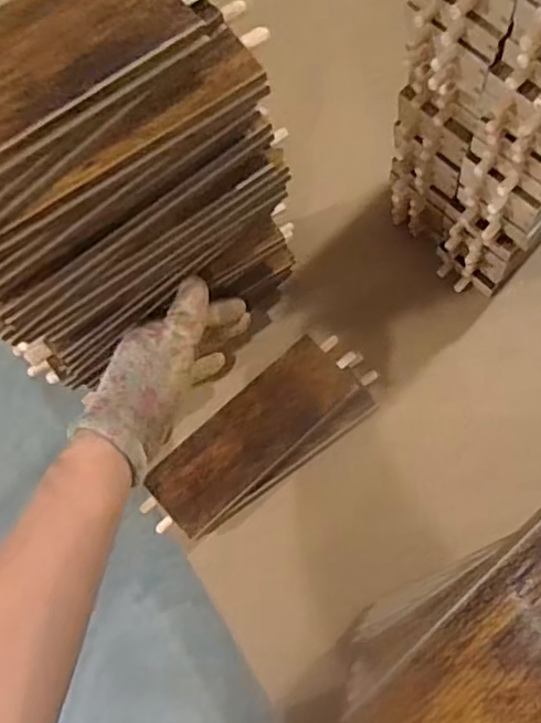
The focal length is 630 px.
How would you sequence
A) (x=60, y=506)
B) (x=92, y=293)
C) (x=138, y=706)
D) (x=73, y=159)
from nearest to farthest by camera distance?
(x=73, y=159) < (x=60, y=506) < (x=92, y=293) < (x=138, y=706)

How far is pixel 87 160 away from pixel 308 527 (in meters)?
0.326

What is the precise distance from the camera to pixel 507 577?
0.229 meters

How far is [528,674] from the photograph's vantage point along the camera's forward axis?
218 mm

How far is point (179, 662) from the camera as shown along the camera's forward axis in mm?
625

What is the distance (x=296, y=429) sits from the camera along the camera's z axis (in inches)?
20.04

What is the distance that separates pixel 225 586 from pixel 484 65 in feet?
1.368

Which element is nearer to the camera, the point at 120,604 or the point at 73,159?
the point at 73,159

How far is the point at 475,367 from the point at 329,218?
19.4 centimetres

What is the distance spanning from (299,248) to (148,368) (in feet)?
0.759

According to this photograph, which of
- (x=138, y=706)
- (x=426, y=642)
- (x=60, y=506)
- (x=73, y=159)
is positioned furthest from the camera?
(x=138, y=706)

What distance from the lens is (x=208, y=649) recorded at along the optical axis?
62.4 cm

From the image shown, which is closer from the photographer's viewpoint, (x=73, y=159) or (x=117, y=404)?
(x=73, y=159)

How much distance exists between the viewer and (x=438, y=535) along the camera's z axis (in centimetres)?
48.0

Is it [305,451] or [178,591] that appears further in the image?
[178,591]

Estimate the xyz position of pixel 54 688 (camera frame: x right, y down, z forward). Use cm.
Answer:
(-10.2, 16.2, 32.6)

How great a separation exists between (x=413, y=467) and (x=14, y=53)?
37.3cm

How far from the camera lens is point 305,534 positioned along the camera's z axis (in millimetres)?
514

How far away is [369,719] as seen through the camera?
21.7 centimetres

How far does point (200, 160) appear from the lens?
14.12 inches

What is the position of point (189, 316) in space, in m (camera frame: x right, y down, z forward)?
(-0.048, -0.027, 0.427)

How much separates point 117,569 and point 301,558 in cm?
23.5

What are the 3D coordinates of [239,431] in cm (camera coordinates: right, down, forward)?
(-2.0, 5.8, 51.2)
